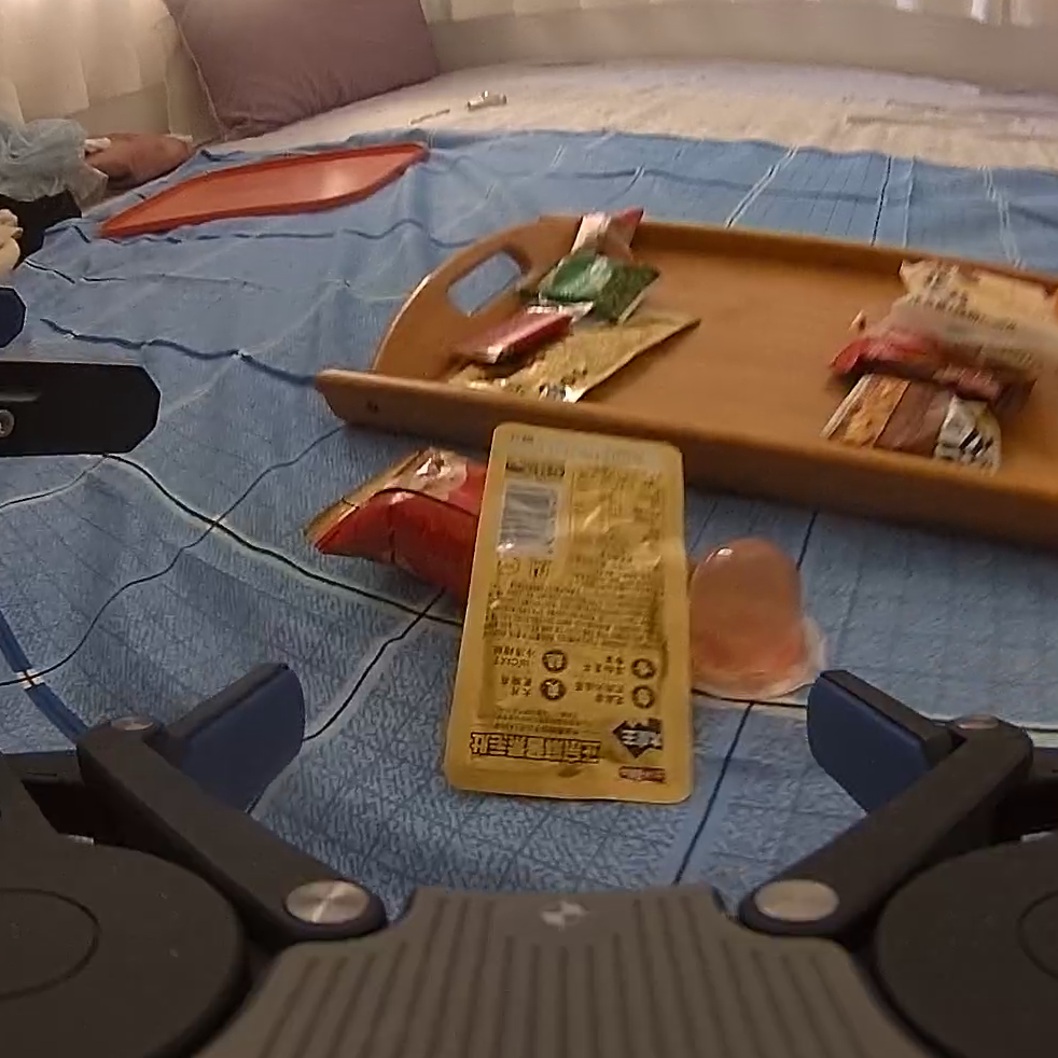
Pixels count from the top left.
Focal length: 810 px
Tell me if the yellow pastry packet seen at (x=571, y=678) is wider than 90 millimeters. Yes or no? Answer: no
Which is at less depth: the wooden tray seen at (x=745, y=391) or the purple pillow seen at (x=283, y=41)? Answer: the wooden tray
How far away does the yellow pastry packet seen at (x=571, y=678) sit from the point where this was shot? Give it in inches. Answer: 8.3 inches
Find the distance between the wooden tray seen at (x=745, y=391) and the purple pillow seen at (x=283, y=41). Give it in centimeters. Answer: 141.7 centimeters
